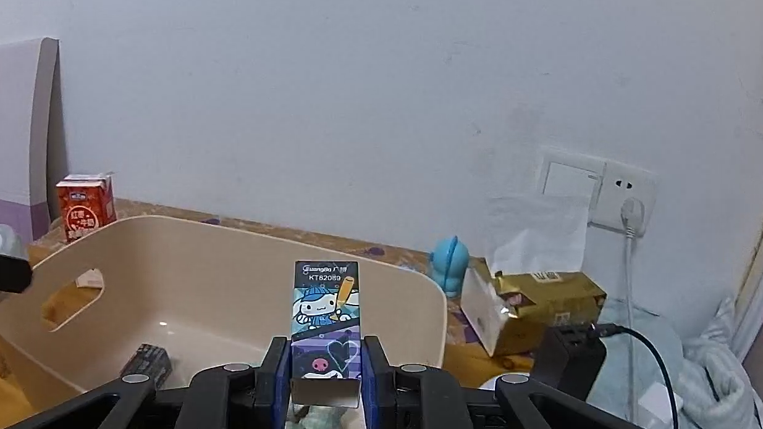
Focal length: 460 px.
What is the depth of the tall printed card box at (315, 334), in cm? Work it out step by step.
Actual size ≈ 2.0 cm
Opposite edges: (290, 334), (360, 334)
Apparent size = 360 - 290 = 70 px
Depth = focal length × actual size / apparent size = 460 × 2.0 / 70 = 13.1 cm
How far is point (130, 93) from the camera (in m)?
0.650
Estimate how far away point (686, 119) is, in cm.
44.6
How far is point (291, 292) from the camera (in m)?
0.380
